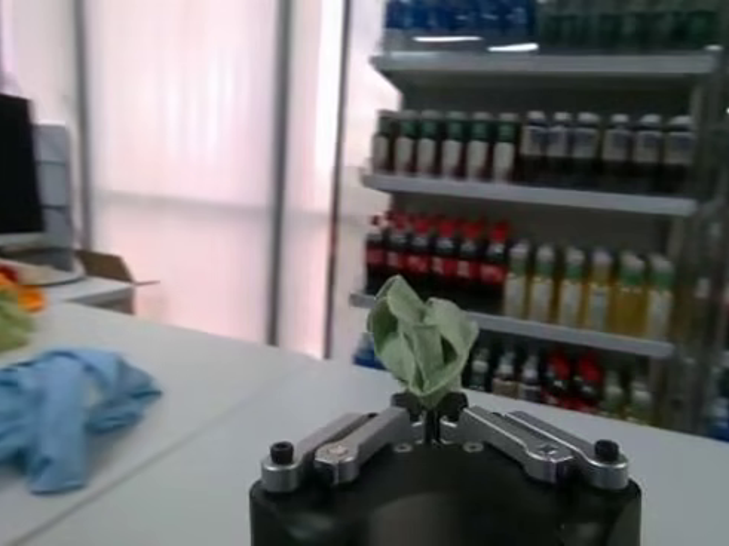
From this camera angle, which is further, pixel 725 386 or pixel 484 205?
pixel 484 205

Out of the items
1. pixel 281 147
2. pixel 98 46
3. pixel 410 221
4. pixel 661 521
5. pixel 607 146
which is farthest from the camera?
pixel 98 46

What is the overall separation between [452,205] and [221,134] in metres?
1.28

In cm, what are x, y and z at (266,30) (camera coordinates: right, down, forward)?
(-42.8, -106.8, 220.0)

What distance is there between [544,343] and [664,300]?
396 millimetres

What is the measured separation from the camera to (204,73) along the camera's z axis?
237.4 centimetres

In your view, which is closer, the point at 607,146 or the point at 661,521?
the point at 661,521

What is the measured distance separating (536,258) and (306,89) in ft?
4.48

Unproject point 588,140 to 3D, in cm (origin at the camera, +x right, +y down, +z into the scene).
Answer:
(57.7, -34.1, 122.2)

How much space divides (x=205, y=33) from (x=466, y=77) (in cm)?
149.5

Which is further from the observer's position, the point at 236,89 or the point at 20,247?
the point at 20,247

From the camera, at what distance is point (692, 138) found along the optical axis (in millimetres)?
1136

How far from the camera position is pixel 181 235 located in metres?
2.57

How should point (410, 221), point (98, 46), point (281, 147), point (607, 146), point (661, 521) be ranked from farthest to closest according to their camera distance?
point (98, 46), point (281, 147), point (410, 221), point (607, 146), point (661, 521)

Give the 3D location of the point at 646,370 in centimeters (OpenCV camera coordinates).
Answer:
(81.0, 27.9, 134.2)

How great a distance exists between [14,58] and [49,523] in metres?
3.32

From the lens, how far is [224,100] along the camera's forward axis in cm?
234.3

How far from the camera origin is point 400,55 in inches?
54.74

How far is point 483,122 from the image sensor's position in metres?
1.32

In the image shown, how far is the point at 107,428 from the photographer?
20.51 inches

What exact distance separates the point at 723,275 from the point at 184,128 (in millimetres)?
2318

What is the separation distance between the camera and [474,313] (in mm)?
1345

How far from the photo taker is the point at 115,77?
260.4 cm
